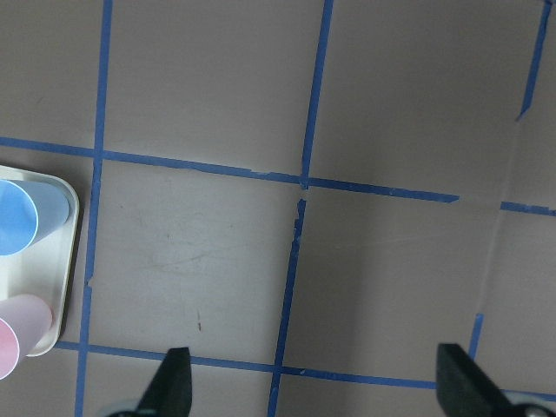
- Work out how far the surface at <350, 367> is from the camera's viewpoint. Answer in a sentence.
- The distance from the camera to the surface at <350, 367> comes out to 50.8 centimeters.
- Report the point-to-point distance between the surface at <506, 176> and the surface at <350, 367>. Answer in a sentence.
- Measured in 3D, the distance from the surface at <506, 176> to the surface at <350, 367> is 29.9 centimeters.
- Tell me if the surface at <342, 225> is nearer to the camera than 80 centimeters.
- yes
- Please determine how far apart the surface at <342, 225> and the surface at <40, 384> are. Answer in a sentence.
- The 3D distance between the surface at <342, 225> and the surface at <40, 384> comes to 42.5 centimeters.
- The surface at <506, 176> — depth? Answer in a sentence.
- From the lens, the surface at <506, 176> is about 47.7 centimeters away.
